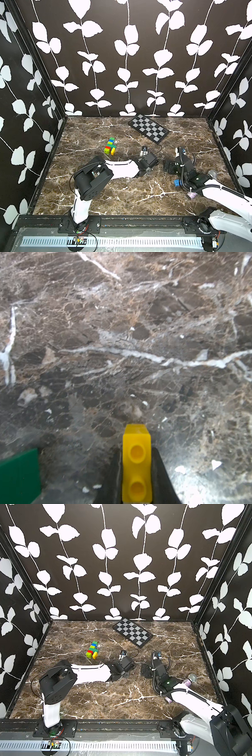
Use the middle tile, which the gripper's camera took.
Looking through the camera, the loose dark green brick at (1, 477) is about 0.087 meters away.
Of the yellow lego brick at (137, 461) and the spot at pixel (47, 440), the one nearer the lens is the yellow lego brick at (137, 461).
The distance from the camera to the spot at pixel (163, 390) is 0.121 meters.
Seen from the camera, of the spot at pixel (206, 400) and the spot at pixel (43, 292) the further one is the spot at pixel (43, 292).
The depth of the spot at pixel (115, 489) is 0.063 meters.
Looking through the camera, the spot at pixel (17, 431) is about 0.121 meters away.
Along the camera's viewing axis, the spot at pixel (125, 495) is 0.060 meters out.
